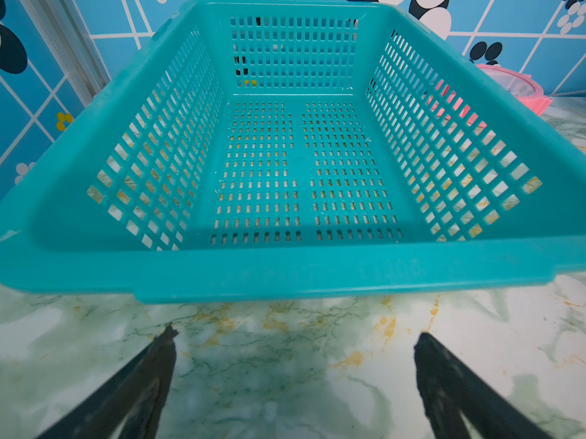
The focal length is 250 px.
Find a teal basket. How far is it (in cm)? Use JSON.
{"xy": [270, 274], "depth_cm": 8.4}
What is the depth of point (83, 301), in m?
0.17
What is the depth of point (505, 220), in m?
0.16
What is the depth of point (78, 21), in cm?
33.0
